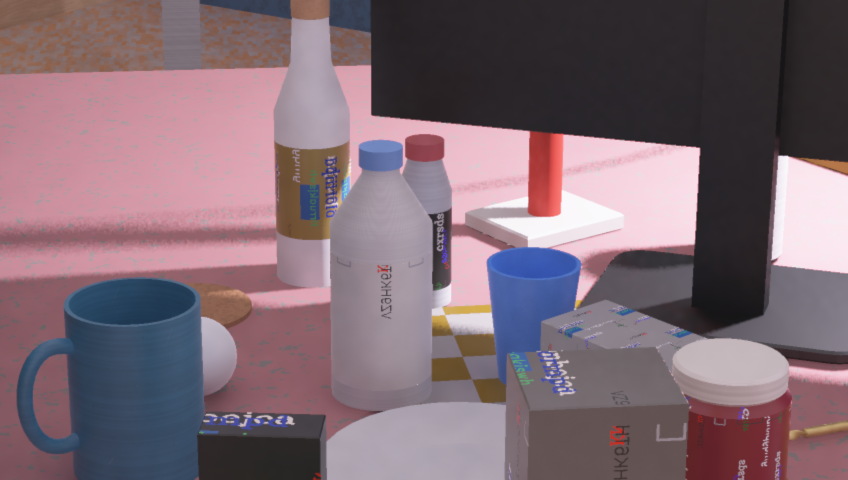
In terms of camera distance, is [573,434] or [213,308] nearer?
[573,434]

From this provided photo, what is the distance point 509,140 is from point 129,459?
2.676ft

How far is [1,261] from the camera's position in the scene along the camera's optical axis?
1632 millimetres

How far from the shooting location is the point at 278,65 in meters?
4.870

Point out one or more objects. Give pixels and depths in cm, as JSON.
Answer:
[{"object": "bottle", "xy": [309, 150], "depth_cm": 154.0}, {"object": "cup", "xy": [528, 296], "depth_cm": 135.4}]

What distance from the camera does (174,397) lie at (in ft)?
4.023

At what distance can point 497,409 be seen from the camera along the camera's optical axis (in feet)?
4.333

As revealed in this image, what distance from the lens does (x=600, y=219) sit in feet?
5.558

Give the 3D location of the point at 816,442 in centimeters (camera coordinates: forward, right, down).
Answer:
(131.3, 26.0, 13.4)

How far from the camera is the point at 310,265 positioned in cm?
157.2

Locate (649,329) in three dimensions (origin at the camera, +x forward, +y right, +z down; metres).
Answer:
(1.305, 0.148, 0.059)

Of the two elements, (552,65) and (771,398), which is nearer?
(771,398)

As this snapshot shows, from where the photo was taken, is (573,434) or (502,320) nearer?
(573,434)

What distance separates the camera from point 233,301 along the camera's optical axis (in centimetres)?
153.8

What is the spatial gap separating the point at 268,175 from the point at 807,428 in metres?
0.696

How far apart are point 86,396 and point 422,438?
22.2cm

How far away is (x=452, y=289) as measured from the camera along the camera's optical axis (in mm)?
1576

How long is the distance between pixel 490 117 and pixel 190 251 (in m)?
0.292
